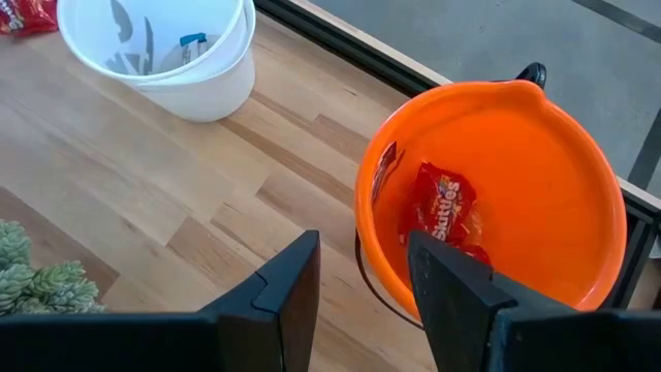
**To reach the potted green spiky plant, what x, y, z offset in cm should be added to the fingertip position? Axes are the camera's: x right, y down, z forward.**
(-21.4, 5.5, 12.6)

